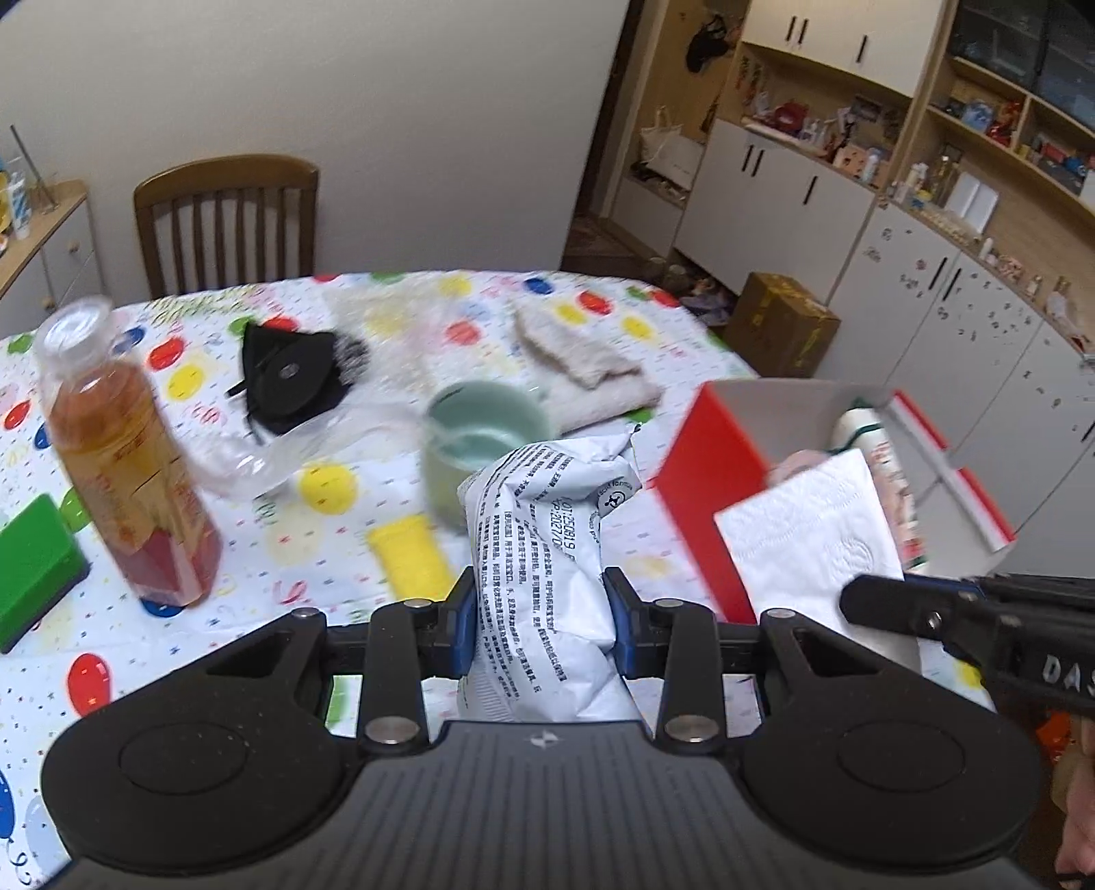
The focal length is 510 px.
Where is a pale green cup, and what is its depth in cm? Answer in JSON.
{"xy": [477, 422], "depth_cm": 36.6}
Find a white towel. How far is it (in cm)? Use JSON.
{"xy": [800, 539], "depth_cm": 16.3}
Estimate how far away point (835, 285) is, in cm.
181.8
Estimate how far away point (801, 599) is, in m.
0.159
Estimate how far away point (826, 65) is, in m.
1.474
